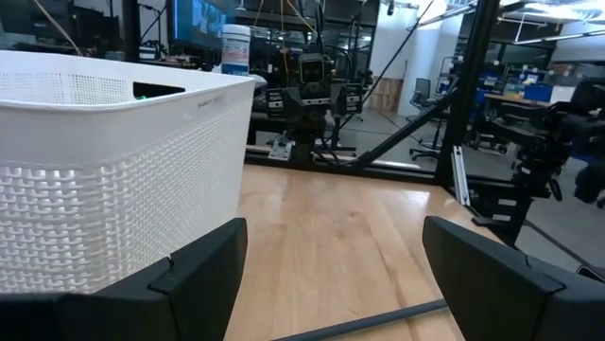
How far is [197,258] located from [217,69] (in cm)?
133.8

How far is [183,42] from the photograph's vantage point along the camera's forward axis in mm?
1032

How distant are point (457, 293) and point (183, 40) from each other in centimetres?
115.2

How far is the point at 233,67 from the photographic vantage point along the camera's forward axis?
1245 millimetres

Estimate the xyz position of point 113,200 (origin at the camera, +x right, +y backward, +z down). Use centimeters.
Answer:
(-8.7, -13.9, 1.2)

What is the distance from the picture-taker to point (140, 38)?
1.103 meters

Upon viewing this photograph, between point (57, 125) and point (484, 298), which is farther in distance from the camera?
point (57, 125)

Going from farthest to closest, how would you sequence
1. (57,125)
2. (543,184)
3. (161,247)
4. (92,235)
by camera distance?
(543,184) → (161,247) → (92,235) → (57,125)

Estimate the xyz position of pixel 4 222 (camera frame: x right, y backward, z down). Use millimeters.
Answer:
(-128, -129, 21)

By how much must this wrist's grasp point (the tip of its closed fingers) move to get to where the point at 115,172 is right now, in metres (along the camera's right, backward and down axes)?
(-0.094, -0.025, -0.019)

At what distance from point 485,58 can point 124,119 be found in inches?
30.83

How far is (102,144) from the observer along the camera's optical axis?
124 mm

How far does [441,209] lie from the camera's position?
0.643 m

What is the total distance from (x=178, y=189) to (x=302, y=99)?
1.334 ft

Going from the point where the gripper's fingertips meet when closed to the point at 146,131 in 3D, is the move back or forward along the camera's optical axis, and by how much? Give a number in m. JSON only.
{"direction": "forward", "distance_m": 0.040}

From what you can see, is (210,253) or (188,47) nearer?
(210,253)

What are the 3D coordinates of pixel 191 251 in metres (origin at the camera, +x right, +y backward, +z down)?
(-0.029, -0.078, 0.020)

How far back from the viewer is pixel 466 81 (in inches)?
27.93

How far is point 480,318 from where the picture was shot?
7.7cm

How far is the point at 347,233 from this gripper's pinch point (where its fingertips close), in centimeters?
40.3

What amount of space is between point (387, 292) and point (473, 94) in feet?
1.831

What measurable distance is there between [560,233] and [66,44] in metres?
6.028

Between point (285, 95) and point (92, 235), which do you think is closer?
point (92, 235)

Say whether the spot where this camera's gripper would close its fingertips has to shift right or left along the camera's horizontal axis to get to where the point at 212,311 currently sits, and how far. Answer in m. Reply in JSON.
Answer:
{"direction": "left", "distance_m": 0.034}

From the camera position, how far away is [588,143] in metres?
0.649

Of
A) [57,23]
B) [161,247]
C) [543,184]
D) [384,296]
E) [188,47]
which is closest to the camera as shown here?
[161,247]

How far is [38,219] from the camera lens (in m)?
0.129
